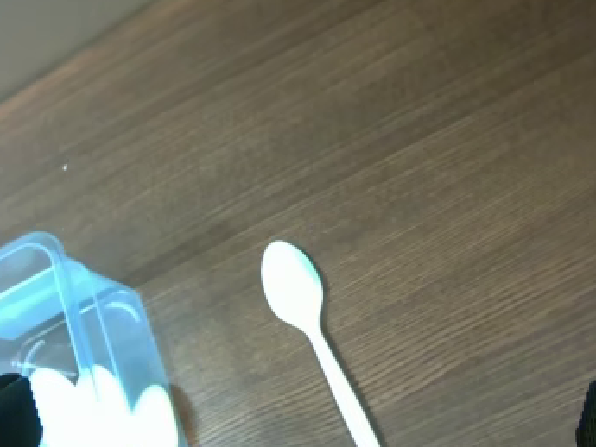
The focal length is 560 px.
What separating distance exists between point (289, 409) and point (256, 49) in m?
0.27

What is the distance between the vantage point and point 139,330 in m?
0.39

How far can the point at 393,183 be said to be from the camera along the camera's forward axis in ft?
1.23

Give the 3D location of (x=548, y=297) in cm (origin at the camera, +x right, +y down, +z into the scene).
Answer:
(14.6, 4.3, 32.5)

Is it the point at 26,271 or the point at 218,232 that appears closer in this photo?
the point at 26,271

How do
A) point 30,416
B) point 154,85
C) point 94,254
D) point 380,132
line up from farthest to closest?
1. point 154,85
2. point 94,254
3. point 380,132
4. point 30,416

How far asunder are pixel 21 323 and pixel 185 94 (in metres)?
0.21

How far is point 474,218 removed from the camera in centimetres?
35.2

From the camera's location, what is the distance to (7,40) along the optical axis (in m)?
0.47

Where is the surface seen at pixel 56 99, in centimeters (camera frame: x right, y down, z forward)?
(-21.3, -11.0, 49.1)

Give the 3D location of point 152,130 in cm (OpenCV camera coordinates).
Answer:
(-11.6, -7.5, 44.9)

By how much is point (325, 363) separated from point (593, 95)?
243 mm

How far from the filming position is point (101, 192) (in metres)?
0.45

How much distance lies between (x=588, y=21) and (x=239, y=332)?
31.6 centimetres

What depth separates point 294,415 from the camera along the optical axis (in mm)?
348

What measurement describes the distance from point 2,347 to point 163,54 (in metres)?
0.26

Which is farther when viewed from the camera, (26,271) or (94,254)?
(94,254)

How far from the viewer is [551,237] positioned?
0.34 m

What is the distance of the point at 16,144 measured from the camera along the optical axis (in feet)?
1.60

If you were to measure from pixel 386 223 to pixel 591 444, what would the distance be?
0.28m

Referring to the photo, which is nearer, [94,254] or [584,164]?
[584,164]

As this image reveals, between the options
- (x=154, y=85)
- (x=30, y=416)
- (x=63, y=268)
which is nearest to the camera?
(x=30, y=416)

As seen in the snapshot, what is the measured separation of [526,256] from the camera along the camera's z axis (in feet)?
1.10
